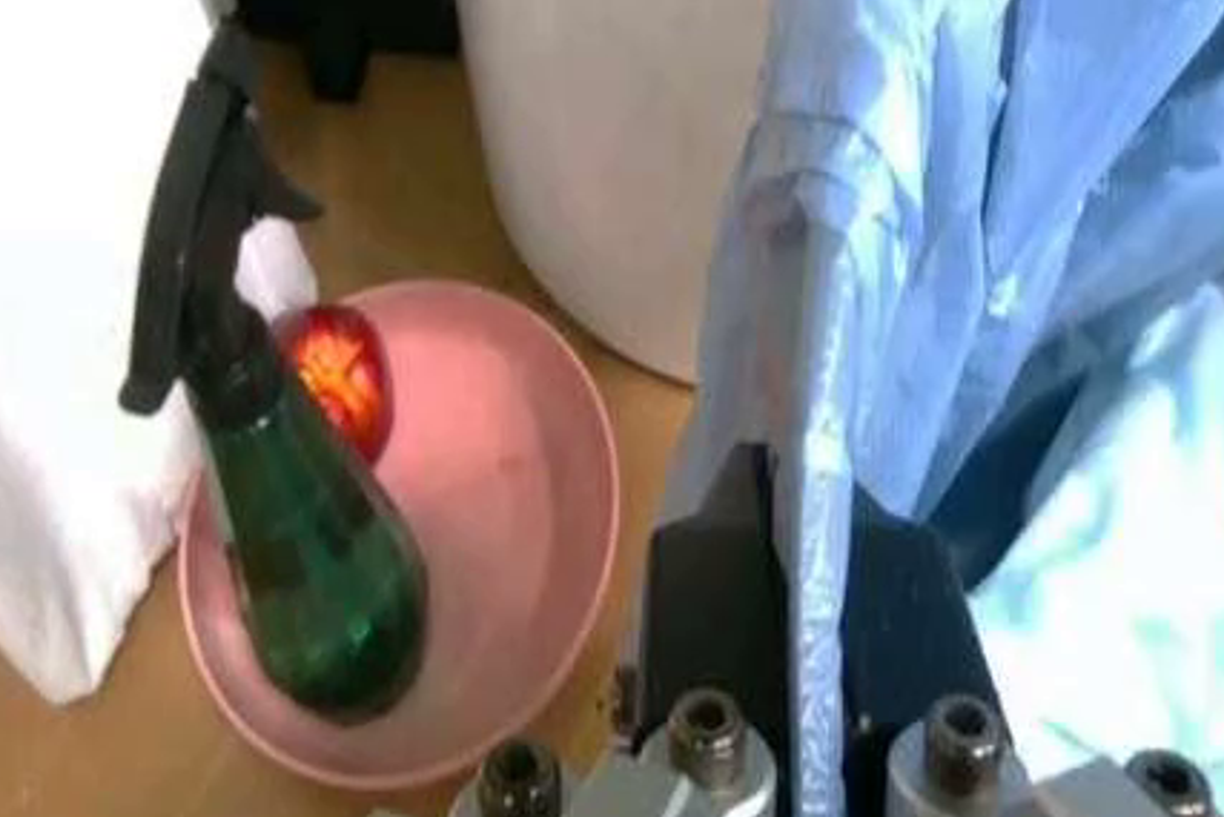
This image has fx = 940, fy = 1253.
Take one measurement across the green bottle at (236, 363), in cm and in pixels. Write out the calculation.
True size ≈ 22.9 cm
Edge pixels: (169, 140), (344, 722)
Size in the image = √((344 - 169)² + (722 - 140)²) = 608 px
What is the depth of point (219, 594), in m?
0.474
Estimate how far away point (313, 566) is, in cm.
39.7
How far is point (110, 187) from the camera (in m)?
0.408
